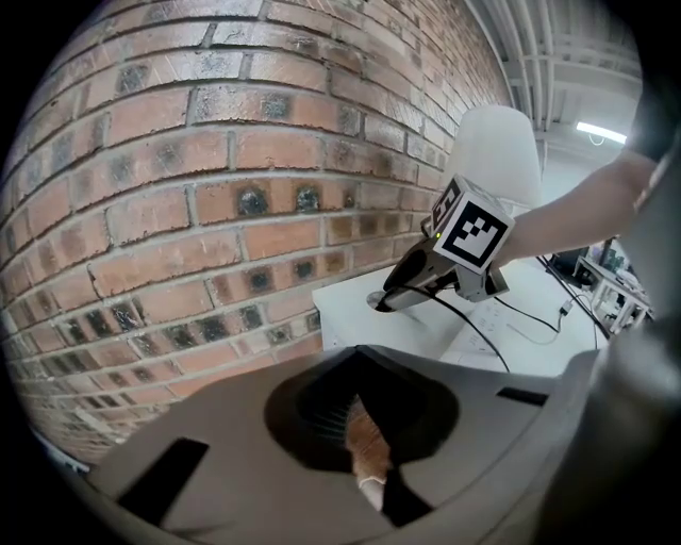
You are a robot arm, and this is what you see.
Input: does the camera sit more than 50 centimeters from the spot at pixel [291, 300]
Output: no
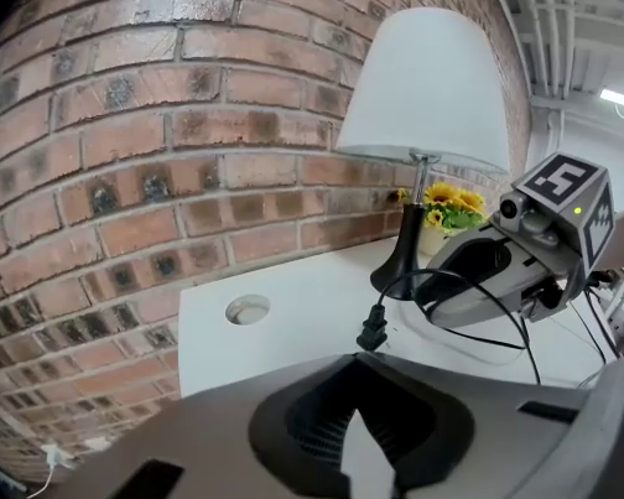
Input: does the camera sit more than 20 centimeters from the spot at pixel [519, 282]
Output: no
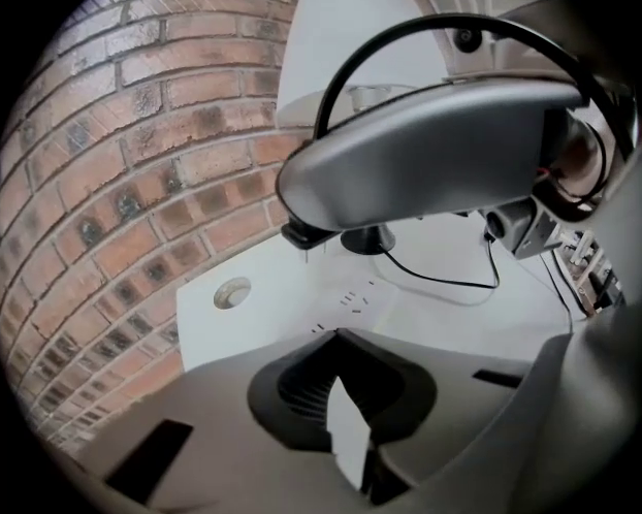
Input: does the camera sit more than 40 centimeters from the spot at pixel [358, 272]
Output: no
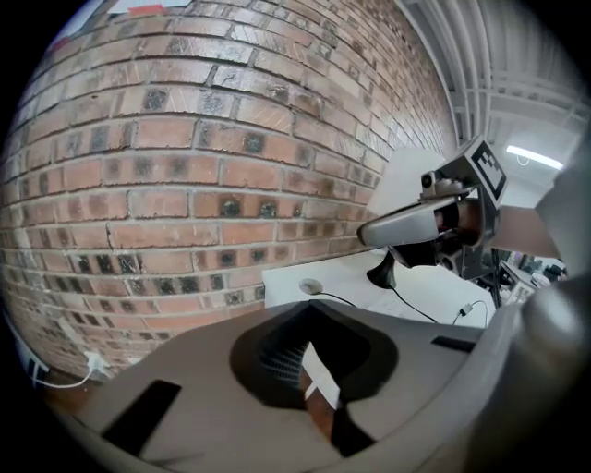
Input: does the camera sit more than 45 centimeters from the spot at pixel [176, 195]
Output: no
